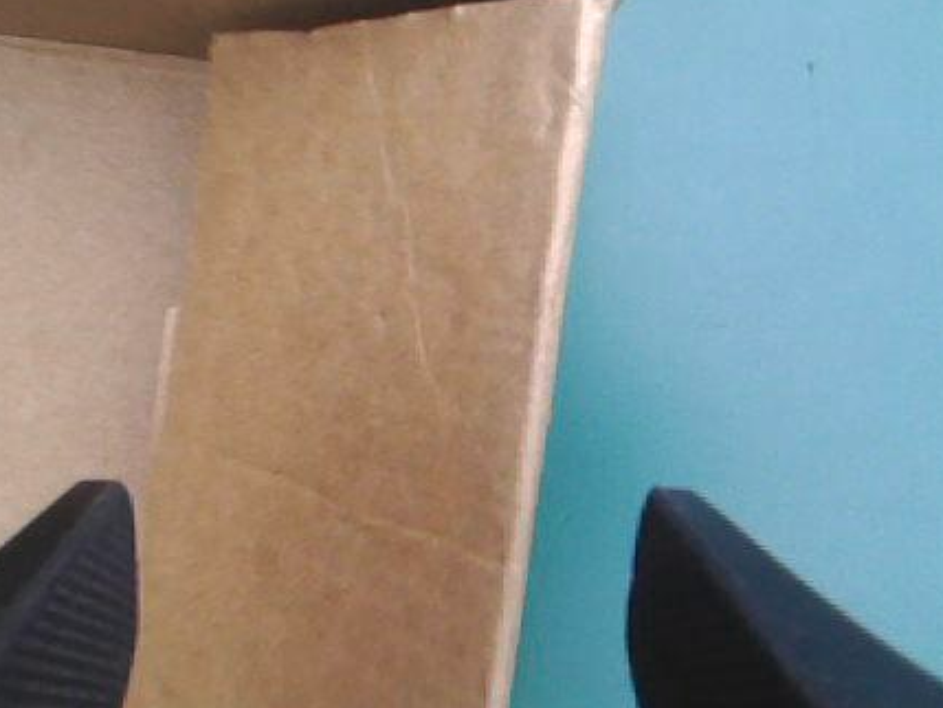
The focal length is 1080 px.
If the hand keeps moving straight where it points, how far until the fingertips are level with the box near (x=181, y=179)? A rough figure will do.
16 centimetres forward.
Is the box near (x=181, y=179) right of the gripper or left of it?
I'd say left.
